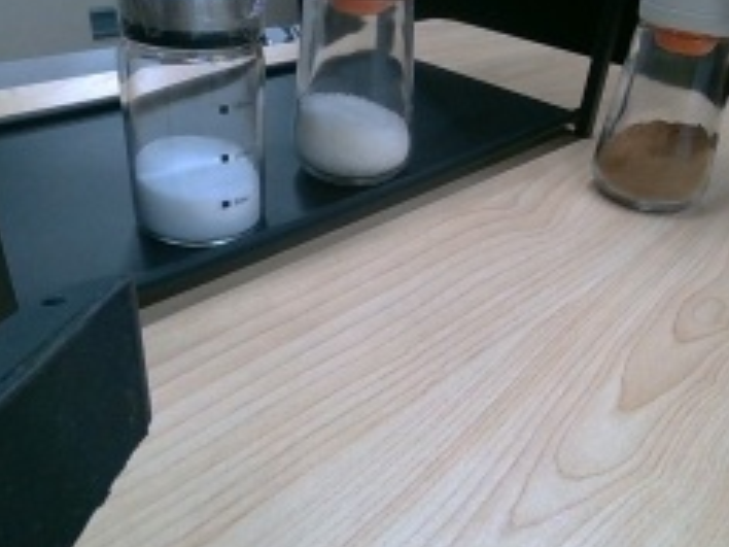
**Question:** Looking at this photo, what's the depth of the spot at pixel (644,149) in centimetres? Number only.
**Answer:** 36.7

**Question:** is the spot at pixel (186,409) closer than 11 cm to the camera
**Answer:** No.

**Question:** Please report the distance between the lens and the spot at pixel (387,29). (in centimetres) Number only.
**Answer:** 34.5

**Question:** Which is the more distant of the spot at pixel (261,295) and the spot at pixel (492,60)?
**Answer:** spot at pixel (492,60)

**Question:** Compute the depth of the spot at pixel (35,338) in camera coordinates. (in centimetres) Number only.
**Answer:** 7.5

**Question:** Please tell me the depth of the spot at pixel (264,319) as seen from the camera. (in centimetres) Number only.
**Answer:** 27.8

